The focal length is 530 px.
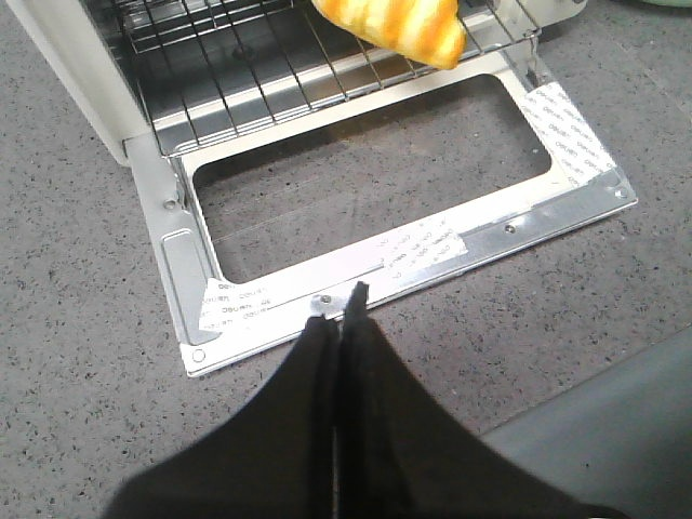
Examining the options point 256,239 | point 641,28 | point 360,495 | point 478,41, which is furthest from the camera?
point 641,28

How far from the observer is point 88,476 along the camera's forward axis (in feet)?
0.966

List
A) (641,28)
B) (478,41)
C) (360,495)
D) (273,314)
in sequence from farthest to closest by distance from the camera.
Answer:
1. (641,28)
2. (478,41)
3. (273,314)
4. (360,495)

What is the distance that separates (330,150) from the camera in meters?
0.391

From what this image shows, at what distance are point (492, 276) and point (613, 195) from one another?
3.45 inches

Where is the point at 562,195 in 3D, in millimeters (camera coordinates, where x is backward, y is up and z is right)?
(-330, 25, 134)

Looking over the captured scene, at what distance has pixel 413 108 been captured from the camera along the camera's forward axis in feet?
1.338

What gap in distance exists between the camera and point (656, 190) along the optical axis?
37.0cm

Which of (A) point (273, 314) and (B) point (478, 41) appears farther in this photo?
(B) point (478, 41)

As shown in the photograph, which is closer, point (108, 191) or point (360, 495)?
point (360, 495)

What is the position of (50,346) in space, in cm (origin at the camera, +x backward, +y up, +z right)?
(-32.8, -6.8, -18.2)

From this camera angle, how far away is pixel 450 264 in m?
0.309

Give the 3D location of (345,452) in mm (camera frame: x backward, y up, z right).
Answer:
(-97, -39, 0)

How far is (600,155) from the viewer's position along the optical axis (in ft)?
1.103

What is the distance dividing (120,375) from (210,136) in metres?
0.158

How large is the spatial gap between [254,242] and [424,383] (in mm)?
143

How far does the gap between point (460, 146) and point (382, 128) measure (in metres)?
0.059

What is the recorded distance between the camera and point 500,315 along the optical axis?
1.088 ft

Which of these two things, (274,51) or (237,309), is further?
(274,51)

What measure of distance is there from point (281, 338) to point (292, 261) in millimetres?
71

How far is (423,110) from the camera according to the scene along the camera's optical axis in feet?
1.334

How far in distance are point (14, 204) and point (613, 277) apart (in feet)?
1.339

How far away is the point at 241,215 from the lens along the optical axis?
14.50 inches
